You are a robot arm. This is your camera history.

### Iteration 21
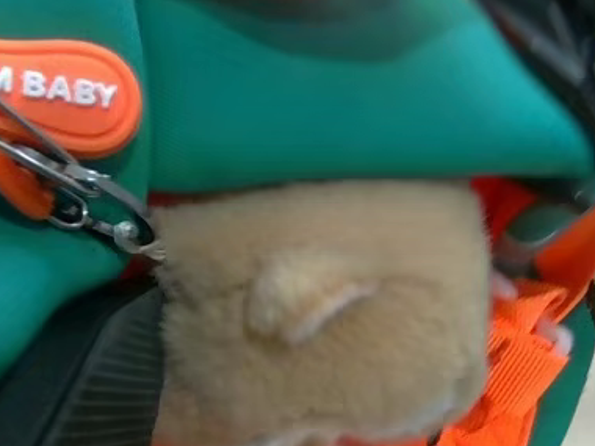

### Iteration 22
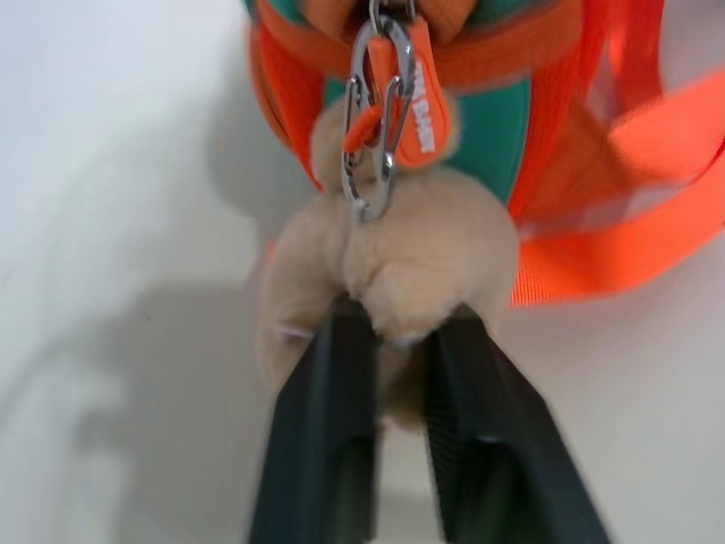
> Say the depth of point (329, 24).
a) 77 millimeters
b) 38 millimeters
a) 77 millimeters
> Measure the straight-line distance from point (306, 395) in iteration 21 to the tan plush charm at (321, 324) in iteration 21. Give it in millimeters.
12 millimeters
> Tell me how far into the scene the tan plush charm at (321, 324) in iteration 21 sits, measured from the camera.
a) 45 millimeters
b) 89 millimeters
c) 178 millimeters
b) 89 millimeters
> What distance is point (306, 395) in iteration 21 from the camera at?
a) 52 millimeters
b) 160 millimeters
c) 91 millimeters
c) 91 millimeters
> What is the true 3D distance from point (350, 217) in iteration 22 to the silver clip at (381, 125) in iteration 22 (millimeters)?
18 millimeters
